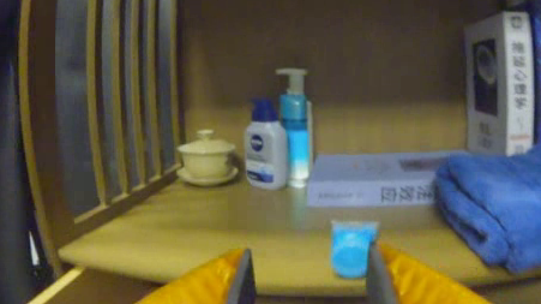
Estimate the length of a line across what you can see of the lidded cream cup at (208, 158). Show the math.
Actual size ≈ 8.4 cm
Edges: (179, 158), (238, 158)
Apparent size = 238 - 179 = 59 px
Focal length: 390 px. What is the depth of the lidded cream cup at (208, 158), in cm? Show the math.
Distance = focal length × actual size / apparent size = 390 × 8.4 / 59 = 55.5 cm
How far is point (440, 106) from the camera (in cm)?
59.9
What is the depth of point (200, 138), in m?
0.547
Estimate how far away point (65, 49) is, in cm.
67.3
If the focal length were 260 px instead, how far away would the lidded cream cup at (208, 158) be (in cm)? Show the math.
Distance = focal length × actual size / apparent size = 260 × 8.4 / 59 = 37.0 cm
